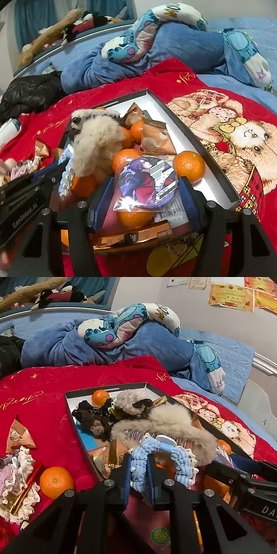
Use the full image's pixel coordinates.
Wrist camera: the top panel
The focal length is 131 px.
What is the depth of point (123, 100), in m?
0.318
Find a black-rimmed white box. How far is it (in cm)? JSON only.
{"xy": [191, 136], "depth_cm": 16.1}
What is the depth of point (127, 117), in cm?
22.8
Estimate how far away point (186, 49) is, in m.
0.415
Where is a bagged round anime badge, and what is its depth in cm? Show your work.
Pixel: (148, 183)
Edge pixels: (117, 183), (178, 186)
Apparent size = √((178 - 117)² + (186 - 183)²) = 61 px
True size ≈ 5.5 cm
Depth = focal length · true size / apparent size = 131 · 5.5 / 61 = 11.8 cm
